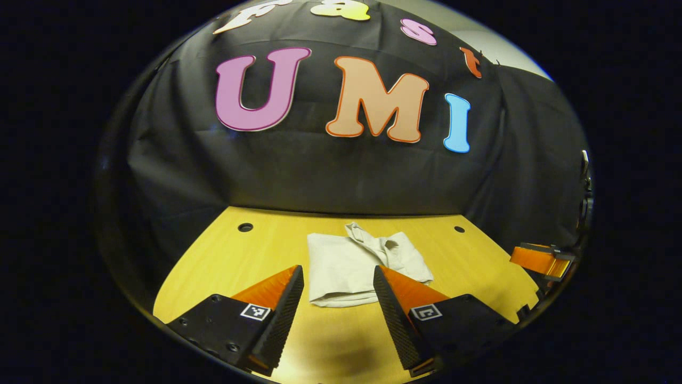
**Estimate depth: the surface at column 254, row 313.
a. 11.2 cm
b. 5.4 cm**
b

